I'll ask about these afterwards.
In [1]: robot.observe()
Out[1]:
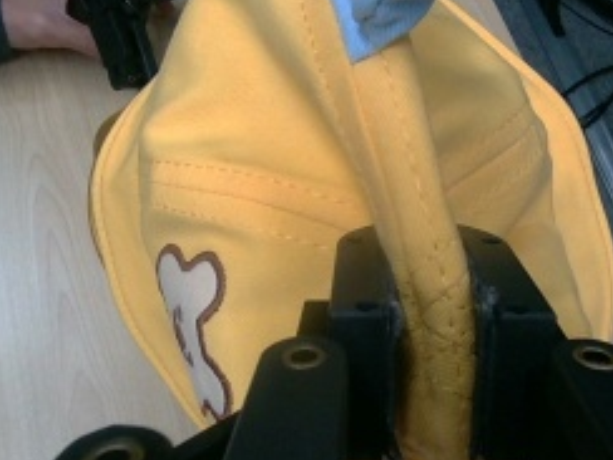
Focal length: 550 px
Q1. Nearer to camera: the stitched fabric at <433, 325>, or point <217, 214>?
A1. The stitched fabric at <433, 325>

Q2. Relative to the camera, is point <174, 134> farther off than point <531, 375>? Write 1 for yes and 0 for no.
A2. 1

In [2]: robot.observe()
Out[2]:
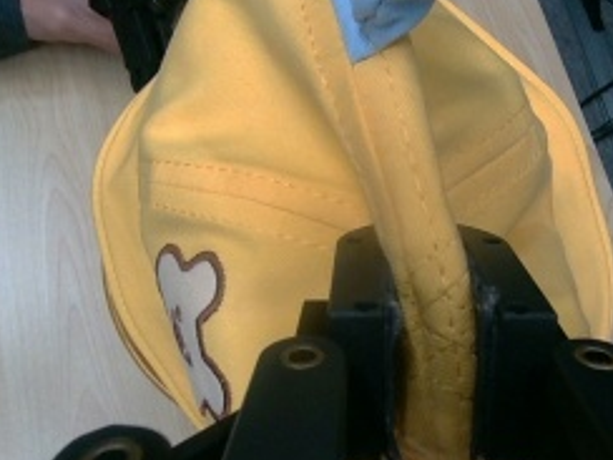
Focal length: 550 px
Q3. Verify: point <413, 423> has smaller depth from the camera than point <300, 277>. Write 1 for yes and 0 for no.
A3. 1

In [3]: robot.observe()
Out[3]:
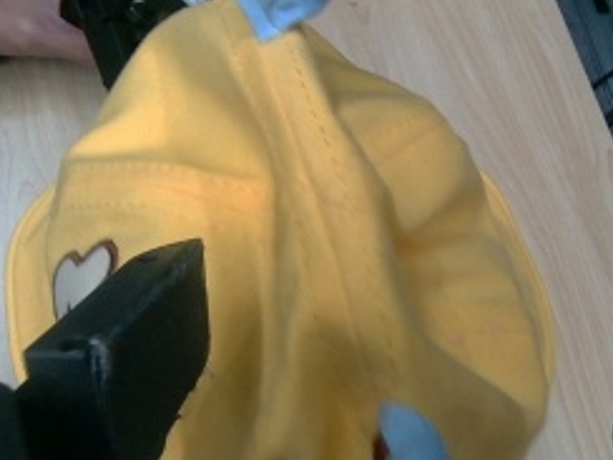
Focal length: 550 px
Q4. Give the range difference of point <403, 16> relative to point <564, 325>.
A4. 6.3 centimetres

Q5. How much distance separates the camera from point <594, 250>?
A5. 43.7 centimetres

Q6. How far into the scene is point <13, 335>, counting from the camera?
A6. 34.7 centimetres

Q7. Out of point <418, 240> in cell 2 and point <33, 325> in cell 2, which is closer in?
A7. Point <418, 240> in cell 2

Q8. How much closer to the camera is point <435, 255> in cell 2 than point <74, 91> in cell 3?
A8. 33.1 centimetres

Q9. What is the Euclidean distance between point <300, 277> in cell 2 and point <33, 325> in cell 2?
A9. 33.3 centimetres

